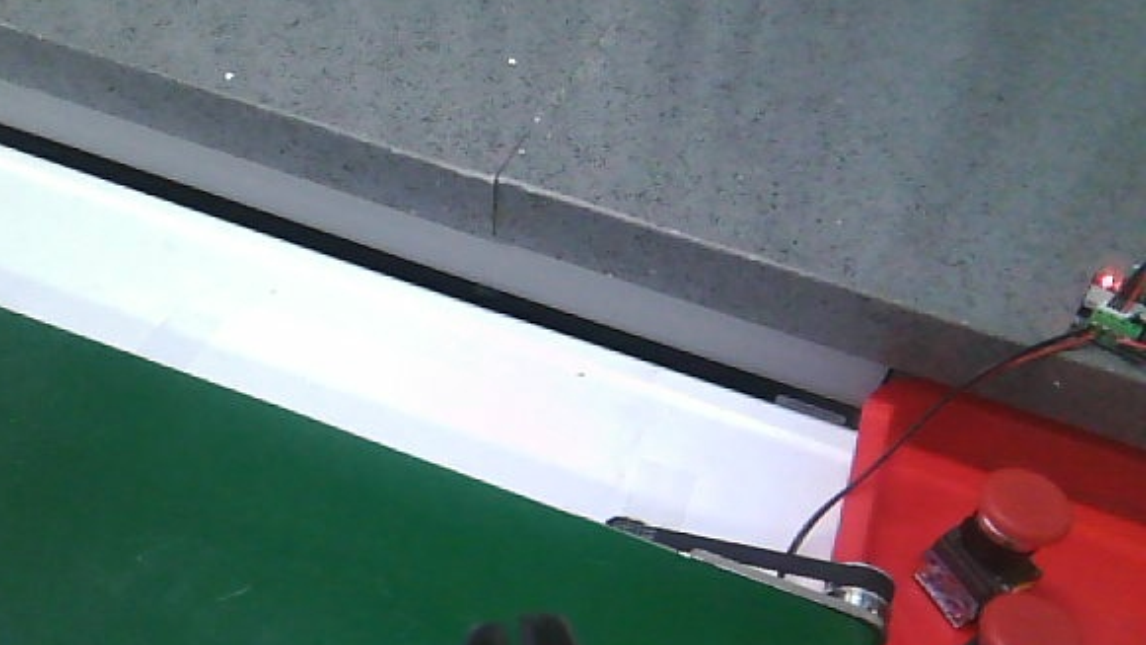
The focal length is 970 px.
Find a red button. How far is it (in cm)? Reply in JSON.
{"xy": [1030, 638], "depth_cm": 36.3}
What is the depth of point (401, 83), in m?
0.544
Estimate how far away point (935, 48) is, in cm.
61.7
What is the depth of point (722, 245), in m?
0.472
